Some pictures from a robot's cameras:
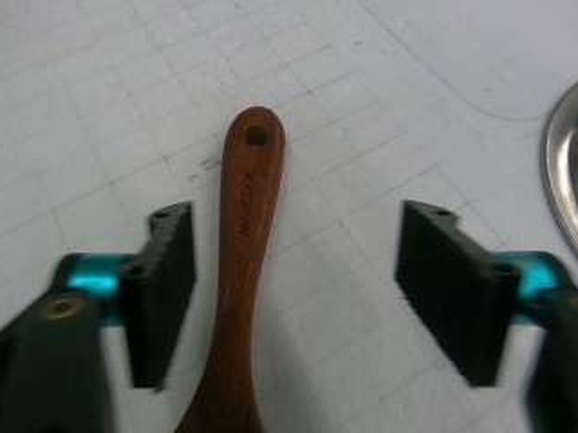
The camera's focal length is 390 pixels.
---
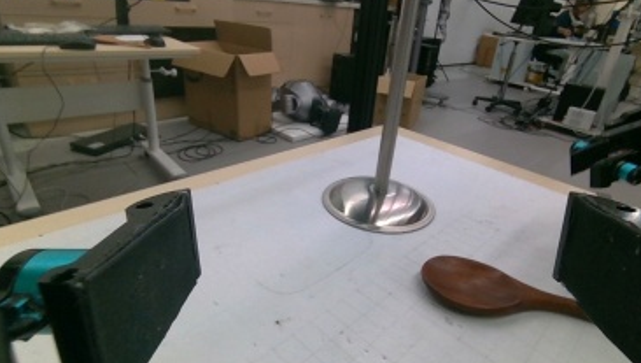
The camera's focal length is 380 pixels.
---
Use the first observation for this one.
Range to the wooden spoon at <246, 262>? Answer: Its depth is about 0.129 m.
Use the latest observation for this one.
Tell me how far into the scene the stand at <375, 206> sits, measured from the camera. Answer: The camera is 0.488 m from the stand at <375, 206>.
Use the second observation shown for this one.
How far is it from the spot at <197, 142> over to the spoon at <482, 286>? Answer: About 2.207 m, straight-line.
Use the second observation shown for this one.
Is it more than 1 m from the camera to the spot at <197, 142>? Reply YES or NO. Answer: YES.
